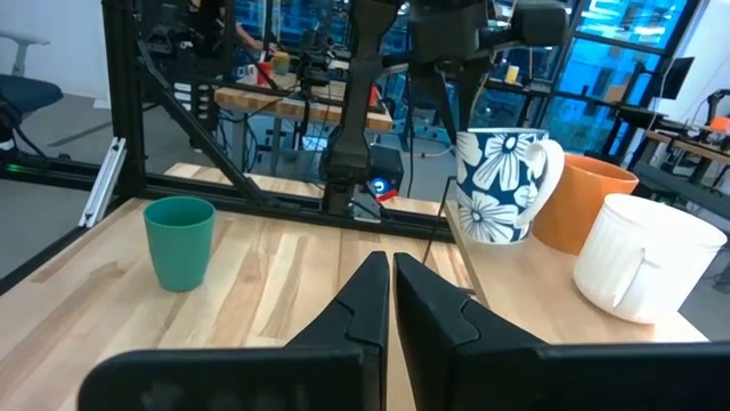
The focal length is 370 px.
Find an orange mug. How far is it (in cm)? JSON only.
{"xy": [587, 200], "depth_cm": 38.7}
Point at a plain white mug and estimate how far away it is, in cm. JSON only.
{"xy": [645, 257], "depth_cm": 27.3}
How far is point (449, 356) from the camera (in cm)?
6.3
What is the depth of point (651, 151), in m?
3.33
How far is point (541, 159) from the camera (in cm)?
33.0
